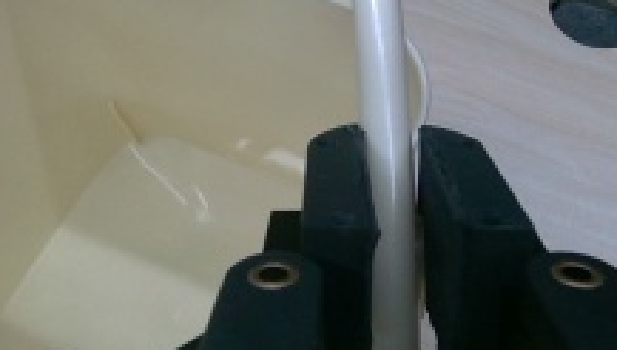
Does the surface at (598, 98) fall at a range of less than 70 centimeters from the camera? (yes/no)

Yes.

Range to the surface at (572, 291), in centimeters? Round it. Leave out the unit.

7

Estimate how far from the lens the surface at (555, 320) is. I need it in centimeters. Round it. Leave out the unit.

6

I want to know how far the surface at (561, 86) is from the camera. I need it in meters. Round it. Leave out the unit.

0.30

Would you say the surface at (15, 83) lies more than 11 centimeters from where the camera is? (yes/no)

Yes.

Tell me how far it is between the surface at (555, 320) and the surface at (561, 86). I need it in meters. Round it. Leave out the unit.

0.26

